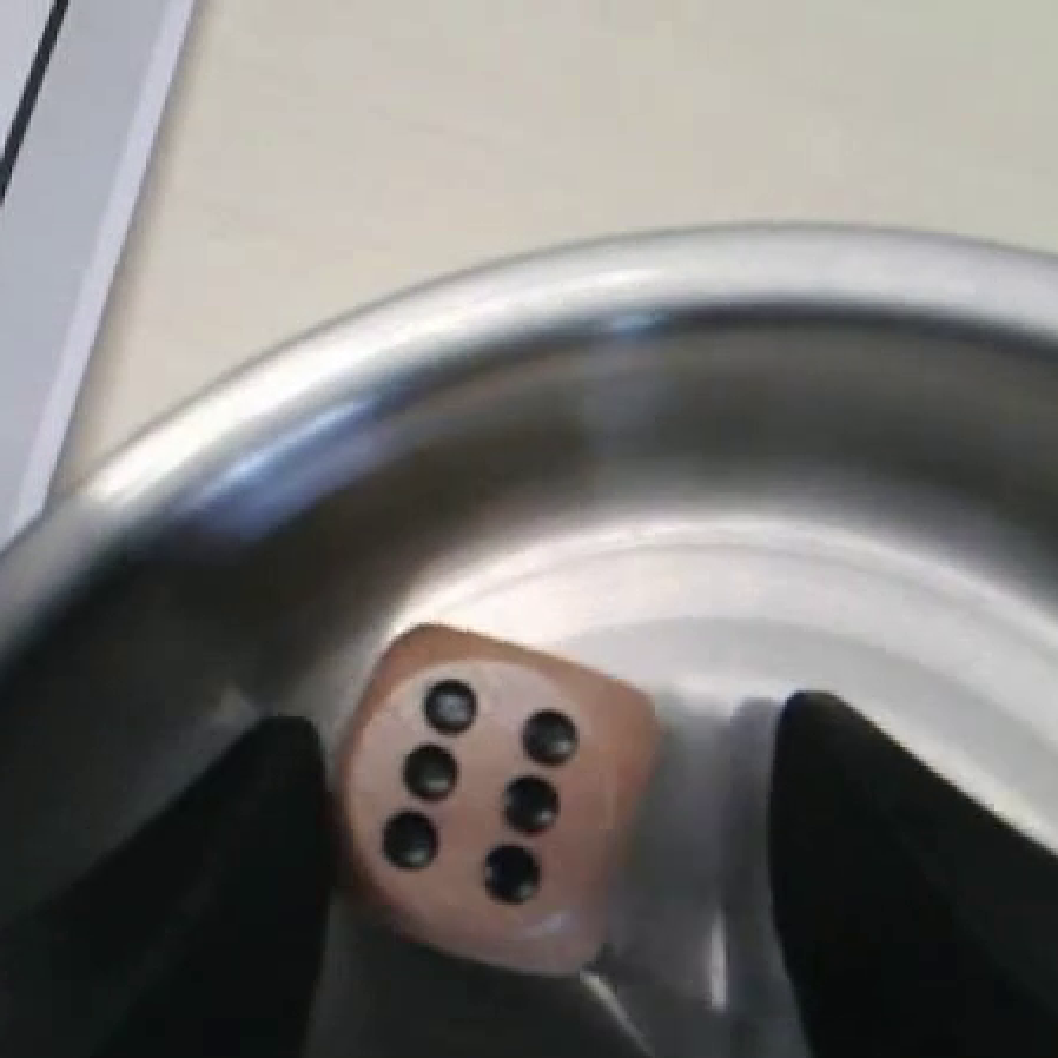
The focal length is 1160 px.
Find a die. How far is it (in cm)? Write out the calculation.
Location: (493, 799)
Edges: (441, 949), (528, 650)
Apparent size = √((528 - 441)² + (949 - 650)²) = 311 px
Real size ≈ 2.9 cm
Distance from the camera = focal length · real size / apparent size = 1160 · 2.9 / 311 = 10.8 cm
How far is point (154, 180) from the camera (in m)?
0.153
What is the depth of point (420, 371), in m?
0.113
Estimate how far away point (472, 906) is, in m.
0.109
